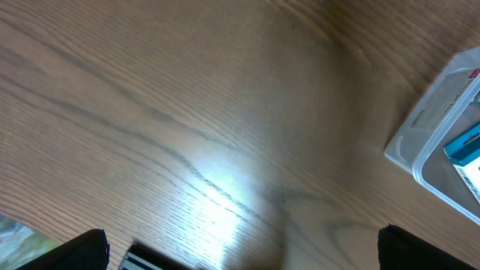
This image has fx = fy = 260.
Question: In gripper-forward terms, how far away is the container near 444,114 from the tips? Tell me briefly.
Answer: Close to 0.184 meters.

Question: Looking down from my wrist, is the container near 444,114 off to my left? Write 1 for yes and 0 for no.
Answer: 0

